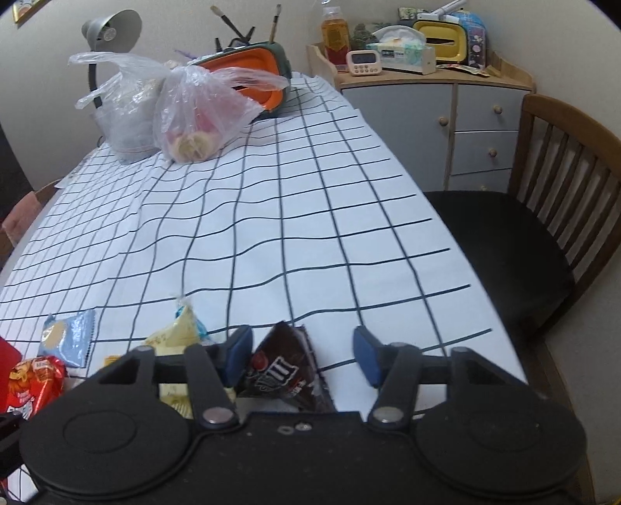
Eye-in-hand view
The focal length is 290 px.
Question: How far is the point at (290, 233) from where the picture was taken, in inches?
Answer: 10

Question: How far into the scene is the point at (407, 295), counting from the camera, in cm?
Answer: 19

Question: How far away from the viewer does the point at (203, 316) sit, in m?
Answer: 0.21

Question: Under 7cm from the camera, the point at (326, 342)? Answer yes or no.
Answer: no

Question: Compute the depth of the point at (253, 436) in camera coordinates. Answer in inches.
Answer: 2

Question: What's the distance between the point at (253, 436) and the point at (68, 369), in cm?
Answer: 26

